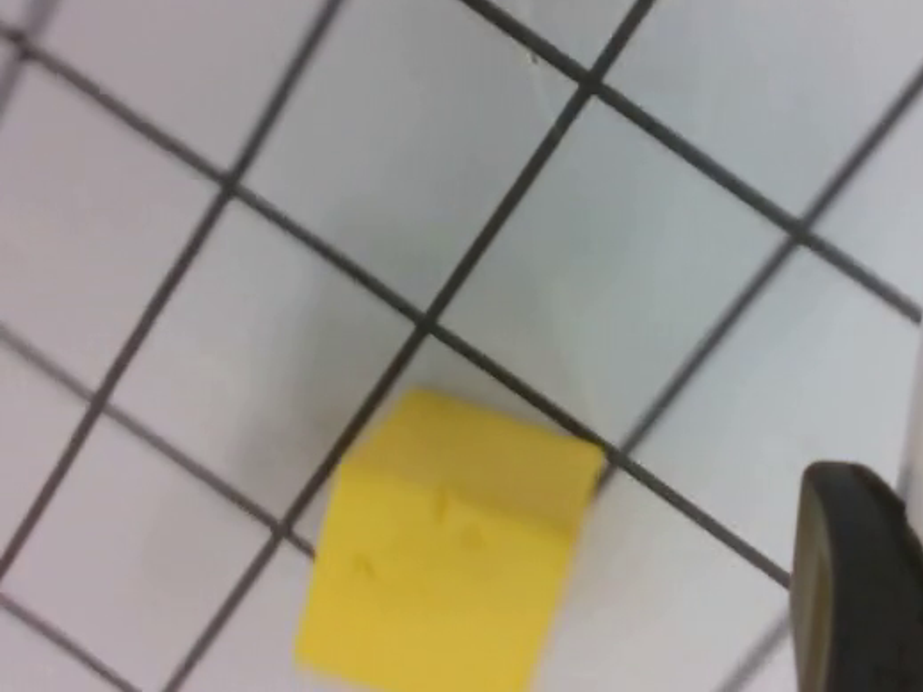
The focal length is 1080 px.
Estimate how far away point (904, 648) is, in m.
0.078
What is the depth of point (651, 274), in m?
0.184
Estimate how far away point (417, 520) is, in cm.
16.0
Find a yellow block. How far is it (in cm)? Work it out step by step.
Location: (447, 552)
Edges: (325, 518), (562, 588)
Size in the image = √((562 − 325)² + (588 − 518)²) = 247 px
True size ≈ 3.7 cm
Distance from the camera = focal length × true size ÷ size in the image = 1080 × 3.7 ÷ 247 = 16.2 cm
